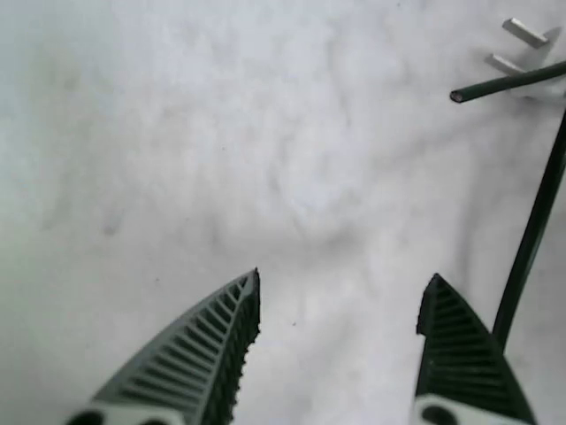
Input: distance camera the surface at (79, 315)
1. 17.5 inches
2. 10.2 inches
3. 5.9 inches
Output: 3
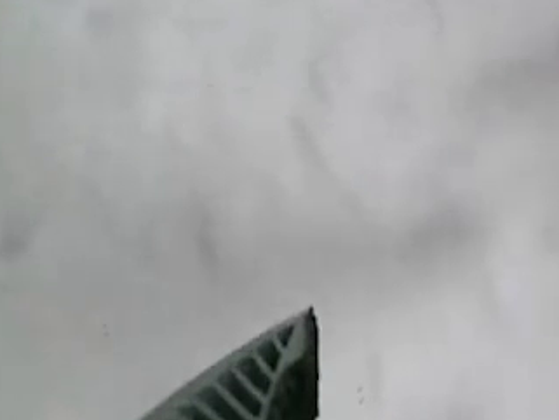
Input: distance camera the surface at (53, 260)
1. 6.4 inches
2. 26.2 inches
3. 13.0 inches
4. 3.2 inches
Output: 1
